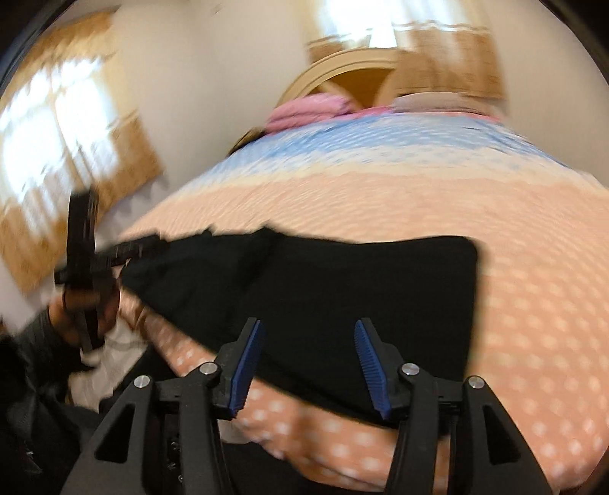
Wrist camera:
Input: How far is the spot at <310, 88> from me, looking through this camera, in centimeters?
Output: 160.6 cm
Input: How far back from the lens is the spot at <217, 173>, in centimeters?
Output: 92.8 cm
Input: Between the spot at <369, 209> and the spot at <348, 386>, which is nearer the lens?
Output: the spot at <348, 386>
Input: Checking: how far is the spot at <348, 386> from the spot at <310, 88>, in centimeters?
Output: 215.2 cm
